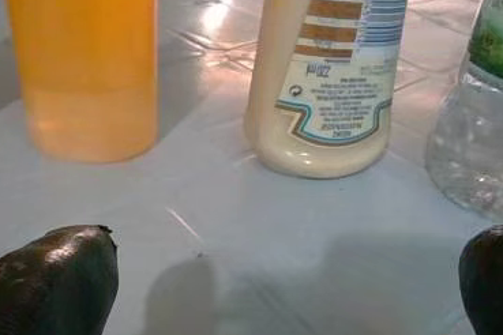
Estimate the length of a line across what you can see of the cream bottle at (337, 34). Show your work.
Actual size ≈ 5.0 cm
Opposite edges: (259, 27), (399, 41)
Size in pixels = √((399 - 259)² + (41 - 27)²) = 141 px
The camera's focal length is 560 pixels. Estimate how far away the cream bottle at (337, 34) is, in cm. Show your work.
Depth = focal length · actual size / size in pixels = 560 · 5.0 / 141 = 19.9 cm
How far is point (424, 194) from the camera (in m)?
0.220
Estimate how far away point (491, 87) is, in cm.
18.8
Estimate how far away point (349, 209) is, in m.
0.206
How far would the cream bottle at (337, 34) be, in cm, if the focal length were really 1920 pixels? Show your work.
Depth = focal length · actual size / size in pixels = 1920 · 5.0 / 141 = 68.1 cm
